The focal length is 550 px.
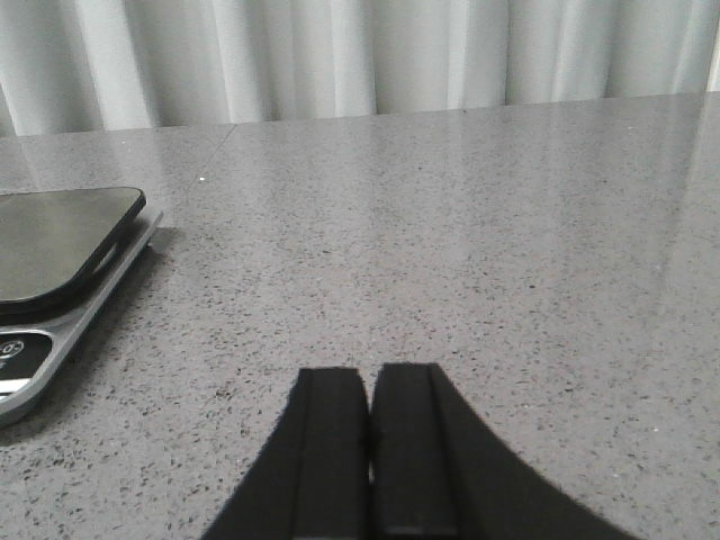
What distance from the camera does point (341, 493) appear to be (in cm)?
7.1

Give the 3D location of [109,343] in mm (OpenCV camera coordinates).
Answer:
(-124, 44, 281)

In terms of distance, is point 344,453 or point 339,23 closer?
point 344,453

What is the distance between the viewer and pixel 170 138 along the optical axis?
638 mm

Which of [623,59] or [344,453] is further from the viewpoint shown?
[623,59]

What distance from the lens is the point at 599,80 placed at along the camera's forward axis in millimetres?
680

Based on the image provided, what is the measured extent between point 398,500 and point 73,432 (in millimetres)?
201

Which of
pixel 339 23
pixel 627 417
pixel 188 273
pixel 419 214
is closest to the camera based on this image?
pixel 627 417

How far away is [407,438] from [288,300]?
8.99 inches

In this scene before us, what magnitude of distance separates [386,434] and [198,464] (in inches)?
5.86

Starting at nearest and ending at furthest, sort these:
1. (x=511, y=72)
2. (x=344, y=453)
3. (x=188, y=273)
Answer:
(x=344, y=453) < (x=188, y=273) < (x=511, y=72)

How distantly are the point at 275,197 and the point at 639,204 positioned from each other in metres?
0.274

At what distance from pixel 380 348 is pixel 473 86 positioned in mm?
502

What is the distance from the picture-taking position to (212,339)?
280 mm

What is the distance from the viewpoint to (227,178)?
503 mm

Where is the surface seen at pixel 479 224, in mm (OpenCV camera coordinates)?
(85, -22, 383)

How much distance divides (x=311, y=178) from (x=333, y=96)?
0.238 metres

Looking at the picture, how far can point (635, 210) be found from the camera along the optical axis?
0.388 m

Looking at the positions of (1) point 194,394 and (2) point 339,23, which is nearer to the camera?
(1) point 194,394

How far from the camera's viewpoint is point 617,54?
2.228ft

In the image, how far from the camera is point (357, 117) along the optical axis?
0.681 meters

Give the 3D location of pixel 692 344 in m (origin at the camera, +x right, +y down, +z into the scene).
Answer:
(0.154, 0.040, 0.256)

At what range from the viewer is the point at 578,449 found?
0.676ft
